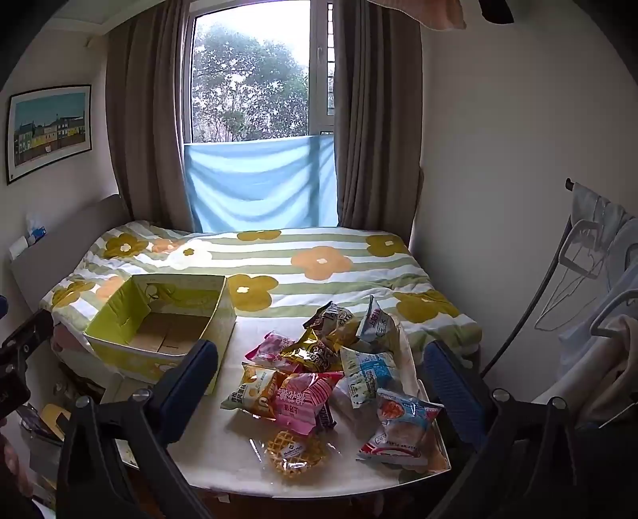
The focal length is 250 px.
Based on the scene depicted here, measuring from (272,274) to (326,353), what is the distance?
688mm

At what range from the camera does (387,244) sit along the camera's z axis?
4.356 ft

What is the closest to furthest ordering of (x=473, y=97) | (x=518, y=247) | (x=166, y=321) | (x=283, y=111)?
(x=166, y=321), (x=518, y=247), (x=473, y=97), (x=283, y=111)

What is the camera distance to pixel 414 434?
0.279 m

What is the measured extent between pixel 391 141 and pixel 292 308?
3.804 ft

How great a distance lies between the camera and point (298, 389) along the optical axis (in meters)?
0.348

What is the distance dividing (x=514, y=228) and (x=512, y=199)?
0.339 ft

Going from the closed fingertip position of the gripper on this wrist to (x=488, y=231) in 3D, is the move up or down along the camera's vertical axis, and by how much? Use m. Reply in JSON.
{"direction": "up", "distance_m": 0.200}

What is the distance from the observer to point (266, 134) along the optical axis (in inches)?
58.03

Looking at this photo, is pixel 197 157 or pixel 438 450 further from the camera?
pixel 197 157

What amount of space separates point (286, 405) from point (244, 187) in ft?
5.068

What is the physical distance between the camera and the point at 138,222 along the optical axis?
52.95 inches

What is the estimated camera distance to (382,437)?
29.9 centimetres

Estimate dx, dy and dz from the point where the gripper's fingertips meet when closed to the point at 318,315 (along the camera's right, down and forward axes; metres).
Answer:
(-0.002, 0.052, 0.373)

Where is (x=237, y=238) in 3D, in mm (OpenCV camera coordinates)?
(-467, -194, 1343)

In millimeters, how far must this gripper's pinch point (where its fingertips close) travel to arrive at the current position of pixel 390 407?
272

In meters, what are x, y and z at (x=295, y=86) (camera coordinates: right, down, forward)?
(-0.161, -1.291, 1.331)

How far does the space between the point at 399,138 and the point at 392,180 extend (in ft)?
0.924

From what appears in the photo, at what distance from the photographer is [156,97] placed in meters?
1.039

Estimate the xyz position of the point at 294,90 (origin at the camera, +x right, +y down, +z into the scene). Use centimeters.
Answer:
(-16.7, -126.1, 134.3)

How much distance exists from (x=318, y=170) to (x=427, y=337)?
4.286 ft

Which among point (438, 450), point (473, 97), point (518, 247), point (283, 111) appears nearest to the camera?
point (438, 450)

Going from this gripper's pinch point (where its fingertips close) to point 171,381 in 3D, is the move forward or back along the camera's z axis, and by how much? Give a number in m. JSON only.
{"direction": "back", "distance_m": 0.052}

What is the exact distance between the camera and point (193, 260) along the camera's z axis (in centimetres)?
115.6

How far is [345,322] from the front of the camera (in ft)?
1.571

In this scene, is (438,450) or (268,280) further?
(268,280)
